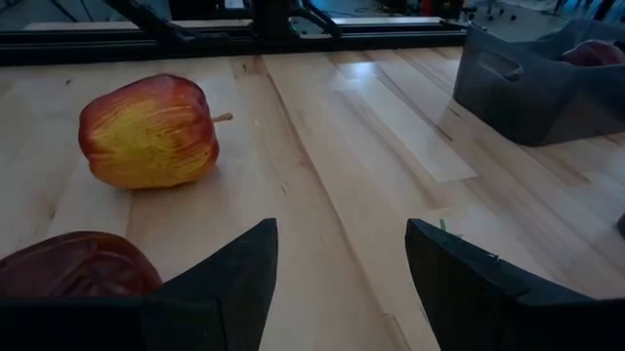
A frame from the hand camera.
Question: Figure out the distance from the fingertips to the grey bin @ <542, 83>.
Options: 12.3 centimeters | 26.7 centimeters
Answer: 26.7 centimeters

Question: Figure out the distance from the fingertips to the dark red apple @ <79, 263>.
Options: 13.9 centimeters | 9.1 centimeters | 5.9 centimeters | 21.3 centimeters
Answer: 9.1 centimeters

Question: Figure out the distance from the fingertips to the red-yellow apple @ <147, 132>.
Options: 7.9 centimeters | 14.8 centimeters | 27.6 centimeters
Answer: 14.8 centimeters

